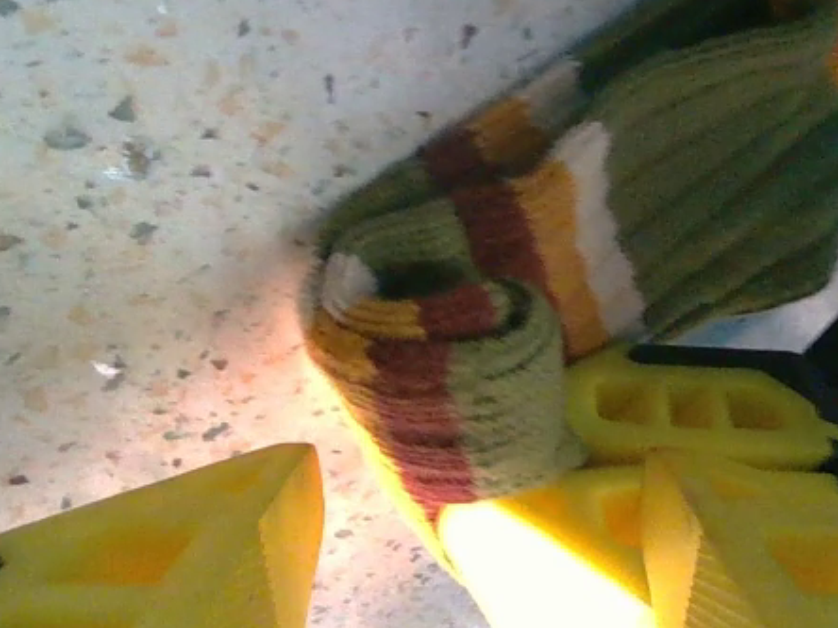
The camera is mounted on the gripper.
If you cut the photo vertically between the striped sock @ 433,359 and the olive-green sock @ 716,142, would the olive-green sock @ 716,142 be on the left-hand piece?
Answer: no
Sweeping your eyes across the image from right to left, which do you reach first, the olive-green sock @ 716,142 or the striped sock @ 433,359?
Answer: the olive-green sock
